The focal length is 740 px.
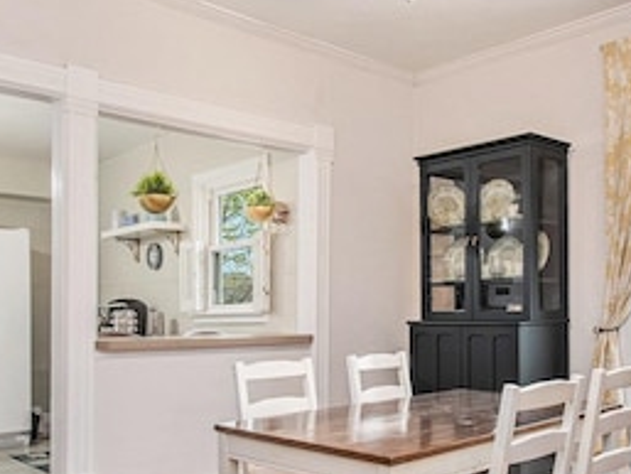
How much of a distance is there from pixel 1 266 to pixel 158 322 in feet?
4.32

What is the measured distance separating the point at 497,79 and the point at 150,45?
202cm

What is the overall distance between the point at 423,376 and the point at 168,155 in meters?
3.32

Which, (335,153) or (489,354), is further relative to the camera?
(335,153)

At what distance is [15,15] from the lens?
3.56 metres

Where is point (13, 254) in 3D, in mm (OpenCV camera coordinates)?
(-2437, 166, 6594)

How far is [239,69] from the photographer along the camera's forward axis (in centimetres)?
425

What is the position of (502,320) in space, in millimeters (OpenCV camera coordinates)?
(1028, 456, 3898)

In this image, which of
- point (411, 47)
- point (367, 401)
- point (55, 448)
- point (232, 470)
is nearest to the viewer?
point (232, 470)

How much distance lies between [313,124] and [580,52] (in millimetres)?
1604

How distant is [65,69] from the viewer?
12.0 feet

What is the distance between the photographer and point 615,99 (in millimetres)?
3773

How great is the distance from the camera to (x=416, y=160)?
4801 mm

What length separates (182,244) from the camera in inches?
252

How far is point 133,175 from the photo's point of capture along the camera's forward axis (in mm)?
7146

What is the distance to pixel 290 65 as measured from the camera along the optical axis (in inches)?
175

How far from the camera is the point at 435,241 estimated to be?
450 centimetres

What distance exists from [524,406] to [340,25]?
301cm

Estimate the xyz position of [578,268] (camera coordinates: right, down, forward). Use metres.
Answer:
(1.49, 0.18, 3.97)

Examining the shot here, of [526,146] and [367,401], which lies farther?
[526,146]

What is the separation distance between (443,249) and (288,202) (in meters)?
1.21

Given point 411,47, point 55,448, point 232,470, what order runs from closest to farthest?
1. point 232,470
2. point 55,448
3. point 411,47
